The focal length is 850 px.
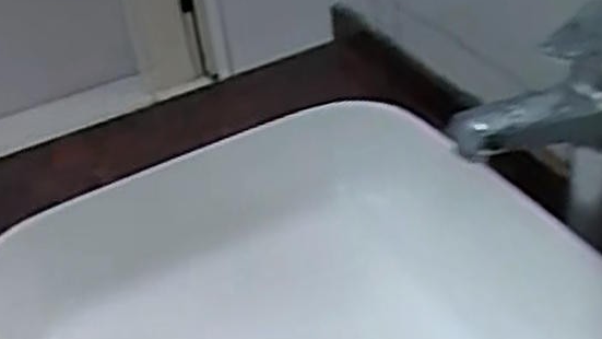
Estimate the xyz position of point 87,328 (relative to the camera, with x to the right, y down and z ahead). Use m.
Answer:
(-0.183, 0.137, 0.745)

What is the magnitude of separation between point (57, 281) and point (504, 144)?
1.328 feet

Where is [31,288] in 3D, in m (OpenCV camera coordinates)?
(-0.225, 0.099, 0.727)

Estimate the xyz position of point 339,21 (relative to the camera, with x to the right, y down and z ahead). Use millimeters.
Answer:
(59, -230, 1321)

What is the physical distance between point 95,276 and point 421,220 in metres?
0.29

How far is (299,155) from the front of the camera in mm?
741

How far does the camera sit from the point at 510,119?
1.766 ft

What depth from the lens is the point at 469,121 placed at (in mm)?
542

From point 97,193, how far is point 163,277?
0.348ft

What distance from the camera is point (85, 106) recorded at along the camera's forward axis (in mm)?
2666

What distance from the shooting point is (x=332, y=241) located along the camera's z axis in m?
0.79

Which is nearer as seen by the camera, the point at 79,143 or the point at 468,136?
the point at 468,136

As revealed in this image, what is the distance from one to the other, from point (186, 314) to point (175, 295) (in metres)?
0.02

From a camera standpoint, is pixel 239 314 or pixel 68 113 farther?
pixel 68 113

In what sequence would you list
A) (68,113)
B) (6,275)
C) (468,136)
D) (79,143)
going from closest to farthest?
(468,136) < (6,275) < (79,143) < (68,113)

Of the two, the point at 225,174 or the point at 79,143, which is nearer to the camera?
the point at 225,174

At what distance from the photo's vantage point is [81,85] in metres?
2.71

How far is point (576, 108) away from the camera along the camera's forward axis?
55.4cm

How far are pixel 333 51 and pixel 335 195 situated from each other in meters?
0.41

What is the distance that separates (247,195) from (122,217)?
10.9 centimetres

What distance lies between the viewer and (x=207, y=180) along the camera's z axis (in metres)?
0.74

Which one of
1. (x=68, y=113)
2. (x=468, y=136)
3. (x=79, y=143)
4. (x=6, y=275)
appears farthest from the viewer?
(x=68, y=113)

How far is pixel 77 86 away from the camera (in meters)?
2.74
